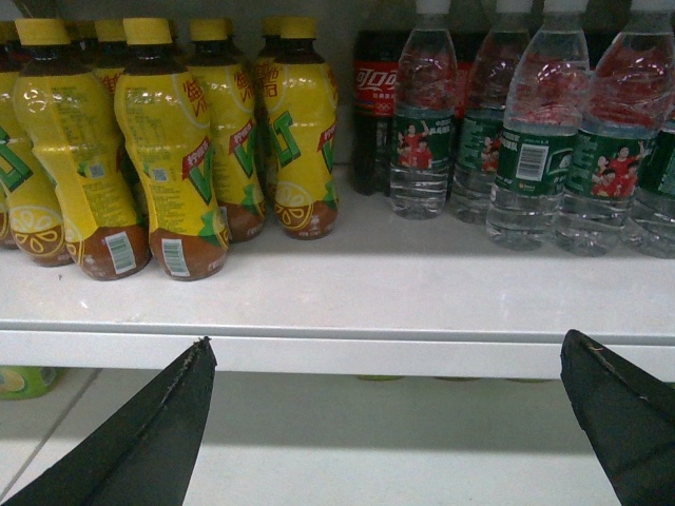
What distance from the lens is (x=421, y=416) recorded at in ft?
1.831

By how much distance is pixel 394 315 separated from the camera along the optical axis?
0.337 meters

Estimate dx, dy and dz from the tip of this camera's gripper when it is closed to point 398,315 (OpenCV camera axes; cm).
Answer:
(3.2, 2.0, 23.6)

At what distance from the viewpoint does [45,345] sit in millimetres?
324

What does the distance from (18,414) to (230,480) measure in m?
0.319

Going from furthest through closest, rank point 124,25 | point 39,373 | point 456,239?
point 39,373
point 456,239
point 124,25

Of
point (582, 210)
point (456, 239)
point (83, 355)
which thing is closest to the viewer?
point (83, 355)

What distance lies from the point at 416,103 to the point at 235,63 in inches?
6.92

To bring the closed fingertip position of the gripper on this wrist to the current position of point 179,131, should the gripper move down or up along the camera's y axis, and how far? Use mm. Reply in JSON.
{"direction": "up", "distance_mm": 119}

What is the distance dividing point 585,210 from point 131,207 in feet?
1.348

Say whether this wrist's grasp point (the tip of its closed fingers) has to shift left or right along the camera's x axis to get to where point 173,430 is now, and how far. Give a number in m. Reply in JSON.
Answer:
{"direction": "left", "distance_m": 0.041}

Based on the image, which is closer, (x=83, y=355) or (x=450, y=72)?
(x=83, y=355)

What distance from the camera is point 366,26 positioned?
1.688ft

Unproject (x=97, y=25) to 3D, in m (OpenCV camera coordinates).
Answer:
(-0.206, -0.197, 0.348)

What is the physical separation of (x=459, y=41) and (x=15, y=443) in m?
0.705

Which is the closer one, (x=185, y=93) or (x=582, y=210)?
(x=185, y=93)

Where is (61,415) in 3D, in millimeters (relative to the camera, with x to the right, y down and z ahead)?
(-381, 206, 561)

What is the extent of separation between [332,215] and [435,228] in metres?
0.116

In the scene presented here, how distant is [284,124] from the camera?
37.8 centimetres

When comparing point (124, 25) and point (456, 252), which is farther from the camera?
point (456, 252)

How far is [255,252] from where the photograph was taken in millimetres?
423

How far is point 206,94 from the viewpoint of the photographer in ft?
1.169

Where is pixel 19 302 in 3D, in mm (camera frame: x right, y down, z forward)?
(-273, 33, 350)

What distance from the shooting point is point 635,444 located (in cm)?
7.9

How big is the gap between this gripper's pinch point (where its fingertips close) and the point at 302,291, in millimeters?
268

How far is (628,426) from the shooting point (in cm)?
8.1

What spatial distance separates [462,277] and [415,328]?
8.8 cm
